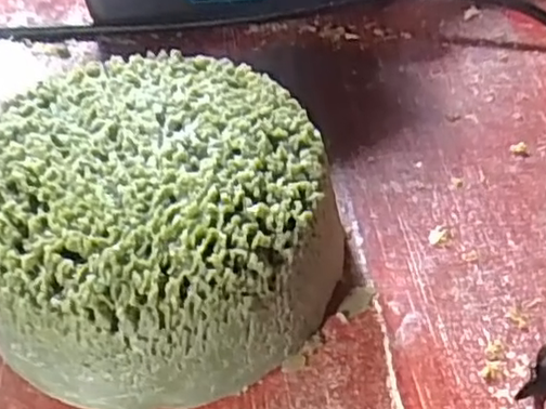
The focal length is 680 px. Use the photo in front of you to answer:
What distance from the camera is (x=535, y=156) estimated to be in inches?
9.72

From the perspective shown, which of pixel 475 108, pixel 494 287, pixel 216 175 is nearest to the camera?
pixel 216 175

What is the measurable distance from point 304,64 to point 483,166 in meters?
0.092

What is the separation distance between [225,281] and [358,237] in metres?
0.072

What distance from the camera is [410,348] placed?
0.196m

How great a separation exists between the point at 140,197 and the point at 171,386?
5.1 cm

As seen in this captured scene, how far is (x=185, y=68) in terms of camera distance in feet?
0.726

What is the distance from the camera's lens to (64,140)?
20.0 centimetres

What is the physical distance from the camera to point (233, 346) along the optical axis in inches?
7.10

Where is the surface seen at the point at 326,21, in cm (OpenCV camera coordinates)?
(2.5, -8.0, 31.0)

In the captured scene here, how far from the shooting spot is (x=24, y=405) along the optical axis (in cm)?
19.7

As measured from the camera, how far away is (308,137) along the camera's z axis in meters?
0.200

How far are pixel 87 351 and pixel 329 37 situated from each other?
0.613 ft

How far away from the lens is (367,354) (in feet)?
0.645

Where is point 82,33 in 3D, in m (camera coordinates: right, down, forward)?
(-0.080, -0.072, 0.318)

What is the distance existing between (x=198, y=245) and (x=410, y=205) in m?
0.094

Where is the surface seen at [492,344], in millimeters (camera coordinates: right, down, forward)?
(65, 42, 194)

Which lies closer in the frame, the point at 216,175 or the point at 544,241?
the point at 216,175

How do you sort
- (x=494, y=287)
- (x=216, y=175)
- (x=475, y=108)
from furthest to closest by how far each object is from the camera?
(x=475, y=108) > (x=494, y=287) > (x=216, y=175)

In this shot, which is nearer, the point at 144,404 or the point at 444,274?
the point at 144,404

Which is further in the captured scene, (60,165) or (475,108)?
(475,108)

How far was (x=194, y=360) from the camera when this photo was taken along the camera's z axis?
0.583ft

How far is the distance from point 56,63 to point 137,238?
0.156 m
